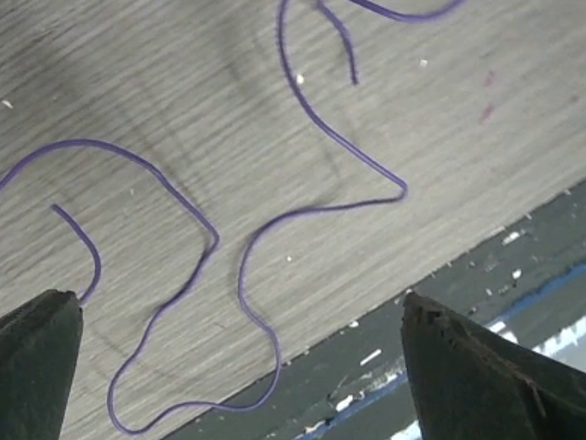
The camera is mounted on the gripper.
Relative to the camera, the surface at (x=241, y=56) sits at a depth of 193mm.
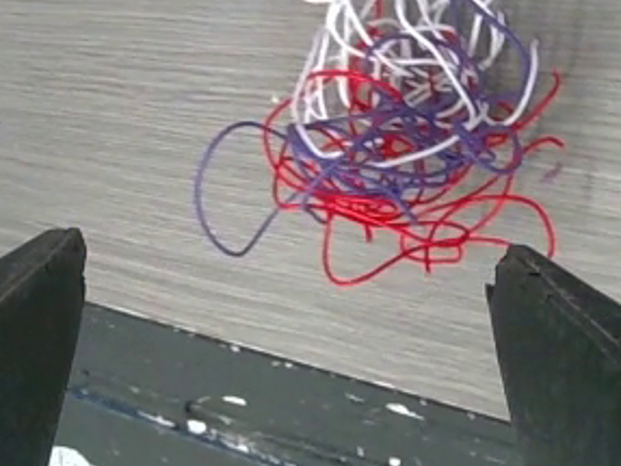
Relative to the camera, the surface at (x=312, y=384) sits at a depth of 419mm.
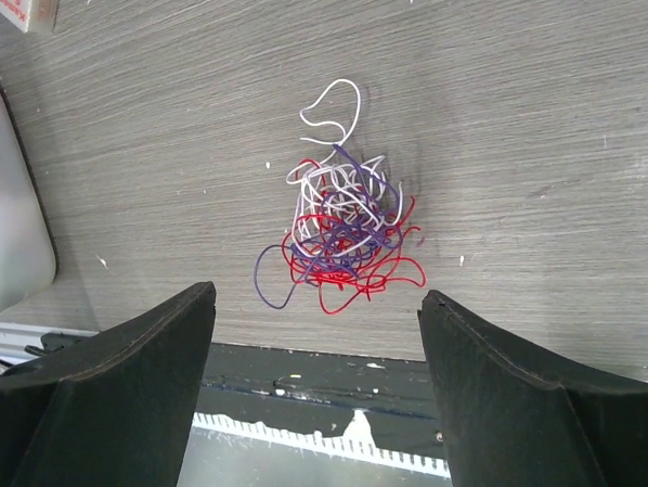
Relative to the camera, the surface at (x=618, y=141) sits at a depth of 272mm.
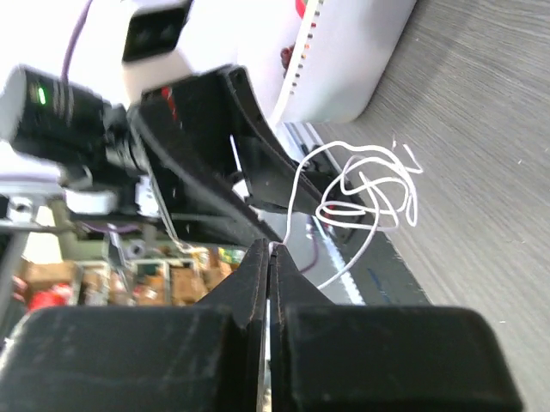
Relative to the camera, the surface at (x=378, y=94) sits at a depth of 470mm.
